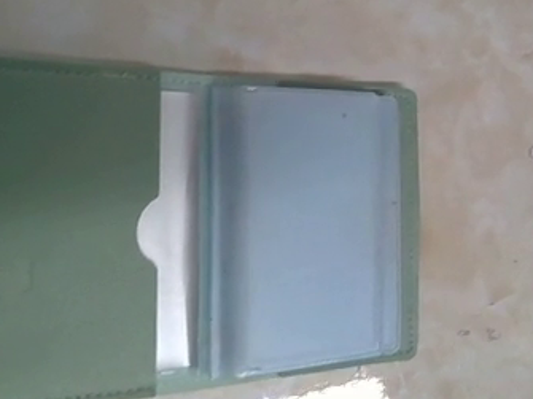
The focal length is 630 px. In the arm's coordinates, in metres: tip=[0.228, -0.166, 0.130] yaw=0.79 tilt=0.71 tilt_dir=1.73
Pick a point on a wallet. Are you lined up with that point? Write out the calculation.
Wallet: pixel (151, 231)
Going straight down, the gripper lands at: (125, 285)
Offset right in the image ≈ 0.007 m
Offset up in the image ≈ 0.017 m
Image right, in the arm's axes = (cos(yaw), sin(yaw)) = (cos(0.79), sin(0.79)) = (0.704, 0.710)
Image up, in the arm's axes = (-sin(yaw), cos(yaw)) = (-0.710, 0.704)
Move = offset right · image right + offset up · image up = 0.007 · (0.704, 0.710) + 0.017 · (-0.710, 0.704) = (-0.007, 0.017) m
Target = tip + move = (0.228, -0.166) + (-0.007, 0.017) = (0.221, -0.149) m
Length of the move = √((-0.007)² + 0.017²) = 0.018 m
Lined up (within 0.02 m)? 0.018 < 0.02, so yes
